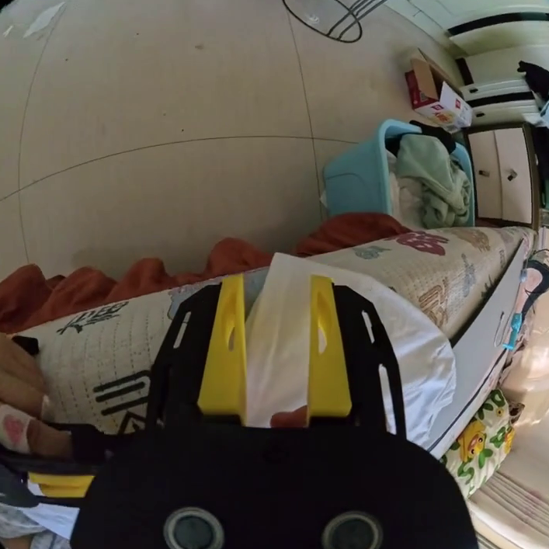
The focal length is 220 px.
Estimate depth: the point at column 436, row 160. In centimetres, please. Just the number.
41.1
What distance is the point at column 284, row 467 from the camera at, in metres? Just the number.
0.039
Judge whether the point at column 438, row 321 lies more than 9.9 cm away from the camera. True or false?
True
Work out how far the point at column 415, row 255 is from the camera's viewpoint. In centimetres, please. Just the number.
23.5
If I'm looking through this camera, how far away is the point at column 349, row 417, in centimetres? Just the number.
5.6
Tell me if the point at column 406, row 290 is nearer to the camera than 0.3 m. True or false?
True
